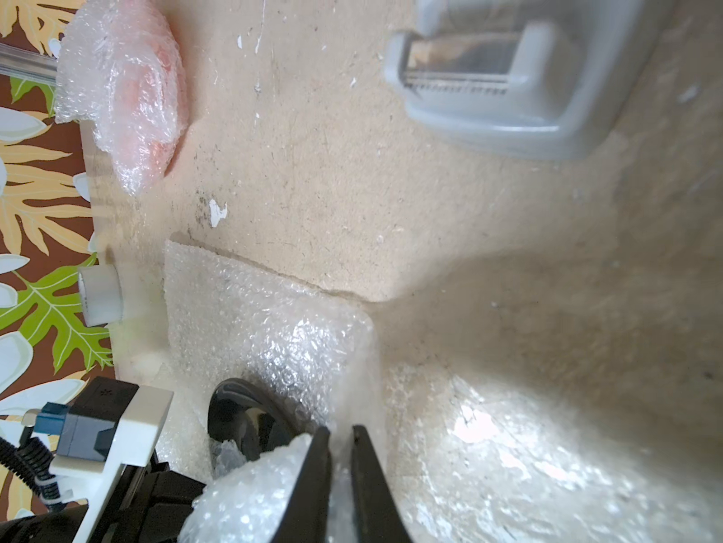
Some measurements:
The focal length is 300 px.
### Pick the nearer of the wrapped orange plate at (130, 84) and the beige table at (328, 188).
beige table

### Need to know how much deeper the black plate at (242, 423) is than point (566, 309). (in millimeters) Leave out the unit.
110

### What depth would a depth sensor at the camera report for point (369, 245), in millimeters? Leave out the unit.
141

